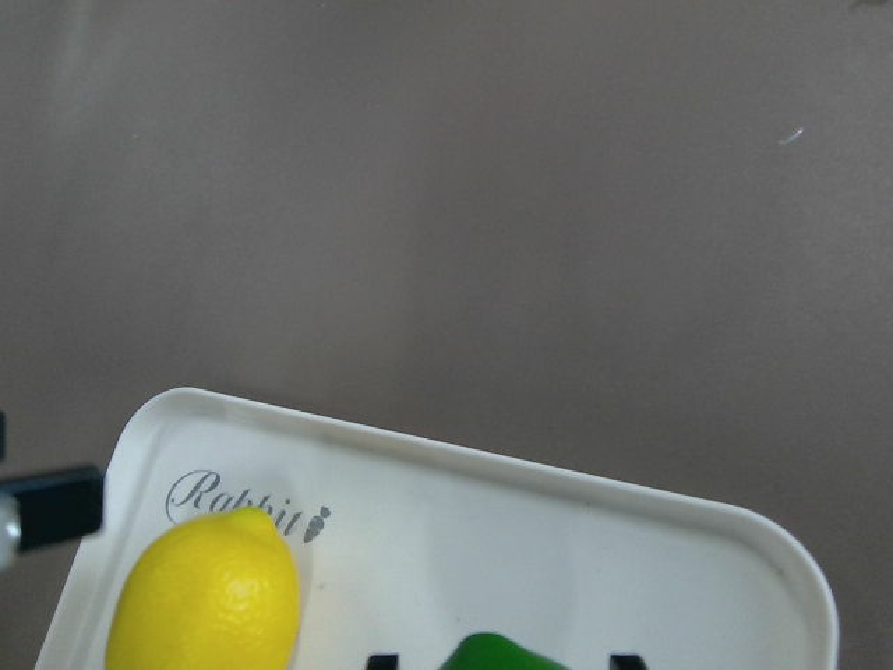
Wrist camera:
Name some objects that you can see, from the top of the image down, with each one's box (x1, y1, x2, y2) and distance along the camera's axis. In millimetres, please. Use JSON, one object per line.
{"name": "white tray", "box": [36, 389, 839, 670], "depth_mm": 265}
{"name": "yellow lemon", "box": [106, 508, 299, 670], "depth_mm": 226}

